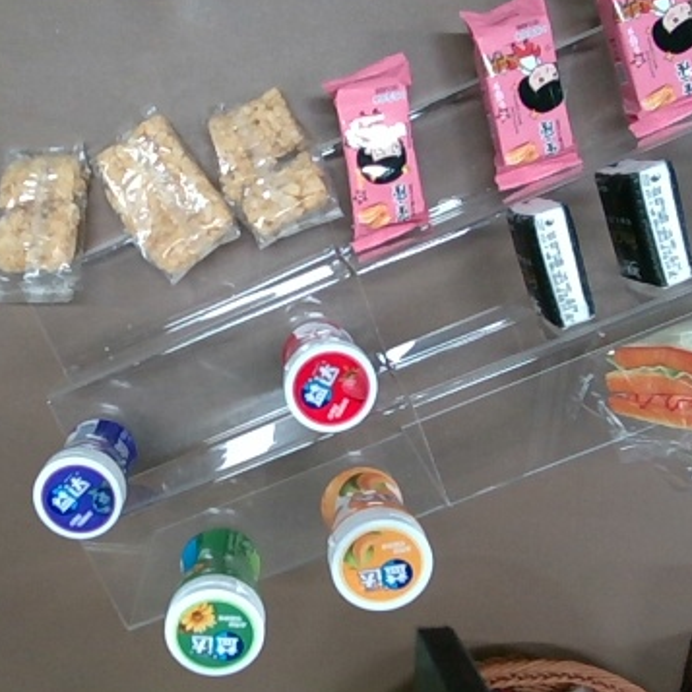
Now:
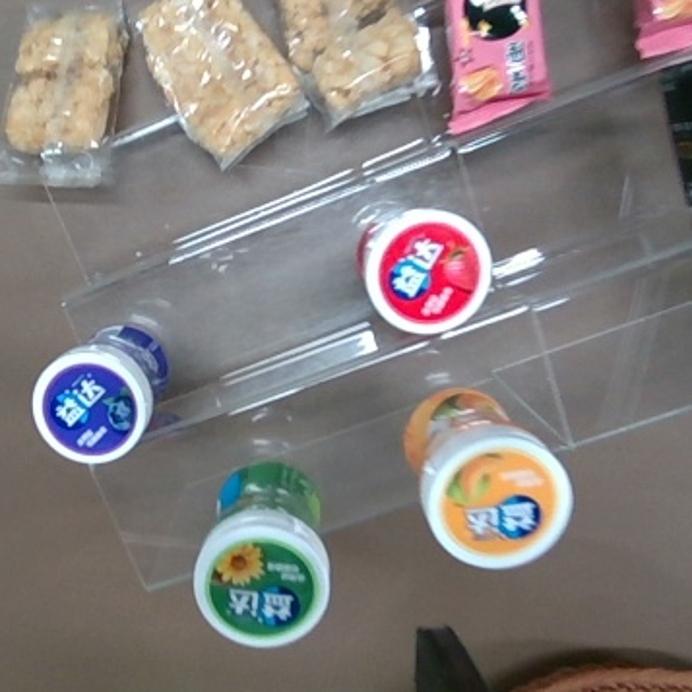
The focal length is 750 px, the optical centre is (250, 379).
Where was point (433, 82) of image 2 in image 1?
[337, 213]
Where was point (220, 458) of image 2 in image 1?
[182, 508]
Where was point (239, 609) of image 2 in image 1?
[199, 650]
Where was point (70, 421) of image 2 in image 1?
[63, 508]
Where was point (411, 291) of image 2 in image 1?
[318, 402]
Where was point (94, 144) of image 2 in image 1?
[66, 266]
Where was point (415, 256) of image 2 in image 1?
[320, 377]
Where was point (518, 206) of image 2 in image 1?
[413, 296]
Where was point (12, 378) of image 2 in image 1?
[4, 451]
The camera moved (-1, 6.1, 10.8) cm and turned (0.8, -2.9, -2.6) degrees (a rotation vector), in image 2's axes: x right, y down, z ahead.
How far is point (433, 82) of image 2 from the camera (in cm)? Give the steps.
In image 1: (337, 213)
Lens distortion: small
With the camera's turn undone = (337, 213) rotated by (-0.8, 2.9, 2.6) degrees = (383, 228)
Parallax in y = 228 − 82 = 146 px
Pixels from centre = 228 − 379 = -151 px
Depth = (focal length × move down − pixels from centre × move ahead) ÷ parallax = (750 × 6.1 − (-151) × 10.8) ÷ 146 = (4575 − (-1630.8)) ÷ 146 = 6205.8 ÷ 146 = 42.5 cm
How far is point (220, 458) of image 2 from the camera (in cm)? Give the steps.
In image 1: (182, 508)
Lens distortion: small
With the camera's turn undone = (182, 508) rotated by (-0.8, 2.9, 2.6) degrees = (214, 516)
Parallax in y = 516 − 458 = 58 px
Pixels from centre = 516 − 379 = 137 px
Depth = (focal length × move down − pixels from centre × move ahead) ÷ parallax = (750 × 6.1 − 137 × 10.8) ÷ 58 = (4575 − 1479.6) ÷ 58 = 3095.4 ÷ 58 = 53.4 cm
